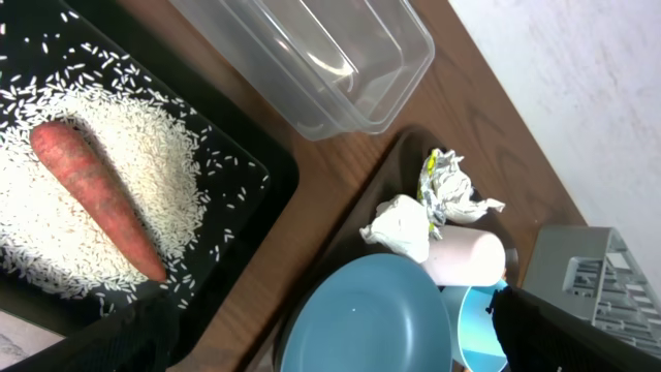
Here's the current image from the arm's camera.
Determine the left-right offset of the brown tray at pixel column 394, row 181 from the fingertips. (in mm) Format: JSON Use signs: + is right.
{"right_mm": 73}
Determine the left-right offset of the black tray at pixel column 219, row 278 from the fingertips. (in mm) Format: JSON Count right as positive.
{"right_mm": -92}
Forward distance along the gripper's axis, fingertips to the black tray at pixel column 219, row 278 in mm? Format: JSON
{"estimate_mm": 141}
